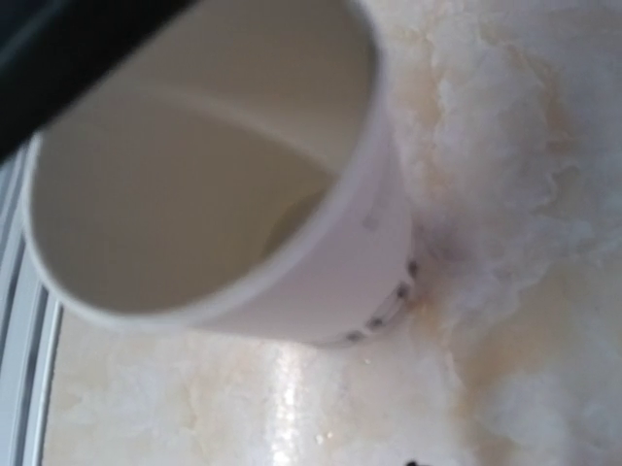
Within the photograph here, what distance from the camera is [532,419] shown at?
0.486ft

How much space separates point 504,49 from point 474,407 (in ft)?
0.484

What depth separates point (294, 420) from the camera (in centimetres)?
17.7

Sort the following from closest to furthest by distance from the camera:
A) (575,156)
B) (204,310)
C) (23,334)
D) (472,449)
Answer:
(204,310)
(472,449)
(575,156)
(23,334)

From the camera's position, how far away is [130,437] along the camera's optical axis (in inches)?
7.84

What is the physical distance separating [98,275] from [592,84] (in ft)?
0.624

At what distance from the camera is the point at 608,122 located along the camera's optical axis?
17.1cm

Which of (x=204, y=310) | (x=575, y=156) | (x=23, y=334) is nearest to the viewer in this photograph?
(x=204, y=310)

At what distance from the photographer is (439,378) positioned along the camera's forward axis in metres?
0.164

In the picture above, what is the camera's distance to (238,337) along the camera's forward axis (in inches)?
7.76

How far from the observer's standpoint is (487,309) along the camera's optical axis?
0.545 feet

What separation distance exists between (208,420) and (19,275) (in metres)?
0.153

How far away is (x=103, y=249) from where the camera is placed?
4.56 inches

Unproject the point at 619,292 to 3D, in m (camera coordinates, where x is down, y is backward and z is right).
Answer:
(0.020, -0.151, 0.106)

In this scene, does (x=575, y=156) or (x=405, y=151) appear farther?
(x=405, y=151)

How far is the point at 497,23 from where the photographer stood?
205 millimetres

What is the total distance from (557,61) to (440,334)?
12.3 cm

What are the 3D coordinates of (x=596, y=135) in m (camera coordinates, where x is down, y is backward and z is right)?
(-0.038, -0.172, 0.111)

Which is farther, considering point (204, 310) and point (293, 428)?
point (293, 428)

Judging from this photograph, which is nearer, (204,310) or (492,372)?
(204,310)

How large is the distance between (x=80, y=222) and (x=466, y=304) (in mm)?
127

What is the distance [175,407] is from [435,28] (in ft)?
0.667

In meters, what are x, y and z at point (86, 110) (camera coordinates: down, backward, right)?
(-0.030, -0.114, -0.054)
